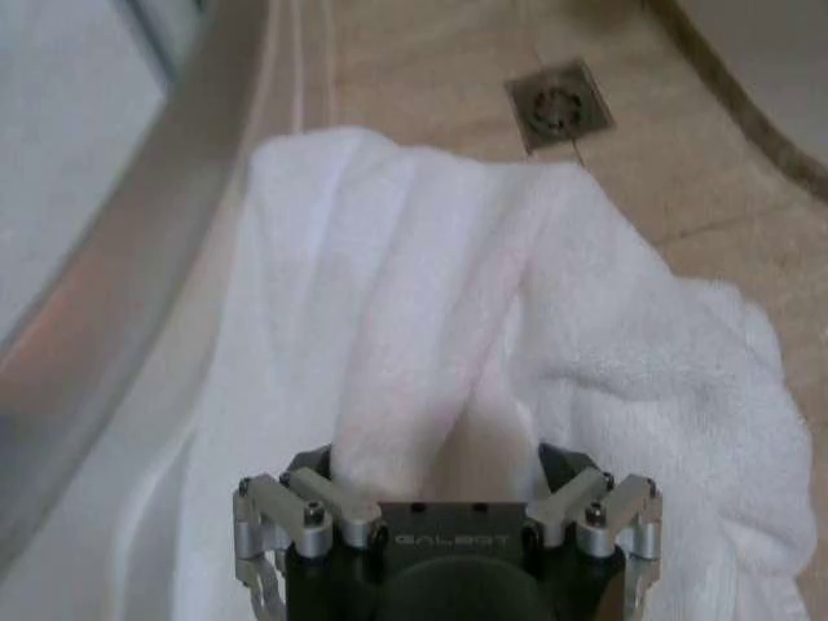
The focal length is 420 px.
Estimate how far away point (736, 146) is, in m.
0.500
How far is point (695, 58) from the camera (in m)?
0.572
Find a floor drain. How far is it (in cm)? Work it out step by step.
Location: (559, 102)
Edges: (517, 117), (598, 91)
Size in pixels = sqrt((598 - 517)**2 + (117 - 91)**2) = 85 px
Real size ~ 11.7 cm
Distance = focal length * real size / size in pixels = 420 * 11.7 / 85 = 57.8 cm
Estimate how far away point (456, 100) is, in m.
0.634
